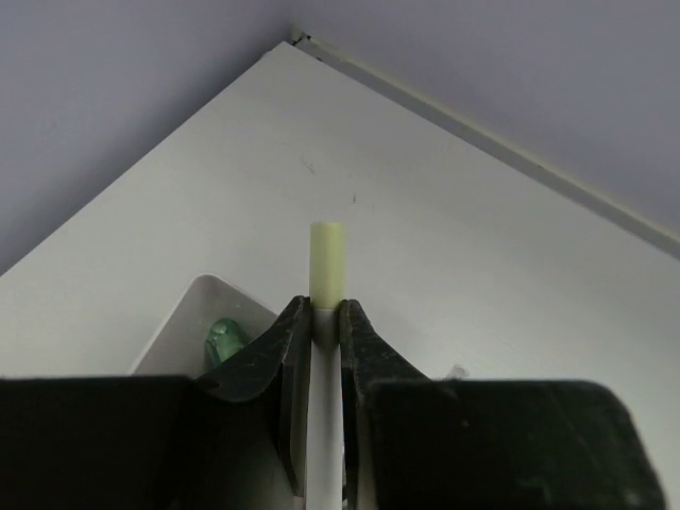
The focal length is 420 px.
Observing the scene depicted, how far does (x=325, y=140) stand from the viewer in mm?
409

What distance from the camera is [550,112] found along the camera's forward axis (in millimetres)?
408

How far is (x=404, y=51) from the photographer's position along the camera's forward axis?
44.9 centimetres

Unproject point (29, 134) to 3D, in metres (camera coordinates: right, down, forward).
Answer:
(-0.223, -0.090, 0.292)

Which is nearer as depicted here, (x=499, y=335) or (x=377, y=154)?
(x=499, y=335)

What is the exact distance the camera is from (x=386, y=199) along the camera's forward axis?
0.386 metres

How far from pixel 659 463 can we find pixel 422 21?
0.435 m

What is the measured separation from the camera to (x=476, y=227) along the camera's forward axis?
38.3 cm

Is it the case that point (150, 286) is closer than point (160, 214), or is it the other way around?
point (150, 286)

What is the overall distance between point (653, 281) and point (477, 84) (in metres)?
0.255

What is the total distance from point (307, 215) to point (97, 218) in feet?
0.574

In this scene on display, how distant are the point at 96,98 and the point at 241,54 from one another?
0.581ft

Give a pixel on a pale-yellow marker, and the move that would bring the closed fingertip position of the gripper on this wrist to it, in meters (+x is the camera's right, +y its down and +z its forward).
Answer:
(326, 255), offset (0.000, -0.018, -0.007)

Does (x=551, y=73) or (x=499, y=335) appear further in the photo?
(x=551, y=73)

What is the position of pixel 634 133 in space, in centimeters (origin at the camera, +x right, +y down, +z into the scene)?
(27.0, -11.8, 38.0)

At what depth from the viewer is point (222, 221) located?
35.5cm

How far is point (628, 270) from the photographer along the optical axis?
1.256 feet

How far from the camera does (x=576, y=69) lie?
1.206 ft
